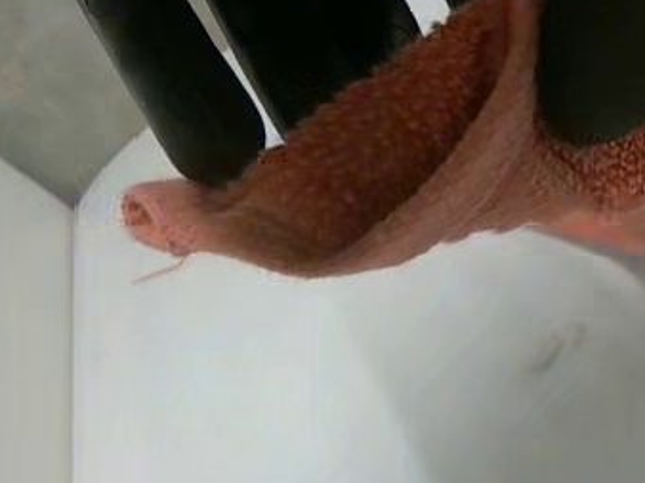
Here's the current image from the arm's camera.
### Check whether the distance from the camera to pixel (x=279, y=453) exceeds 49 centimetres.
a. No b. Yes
a.

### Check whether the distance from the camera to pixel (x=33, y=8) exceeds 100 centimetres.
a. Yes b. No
b.

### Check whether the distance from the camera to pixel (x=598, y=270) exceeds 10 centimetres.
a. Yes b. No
a.

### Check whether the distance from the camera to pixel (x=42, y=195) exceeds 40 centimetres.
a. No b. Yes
b.

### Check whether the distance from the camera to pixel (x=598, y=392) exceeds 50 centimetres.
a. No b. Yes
a.

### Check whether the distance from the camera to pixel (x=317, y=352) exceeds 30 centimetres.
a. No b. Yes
b.

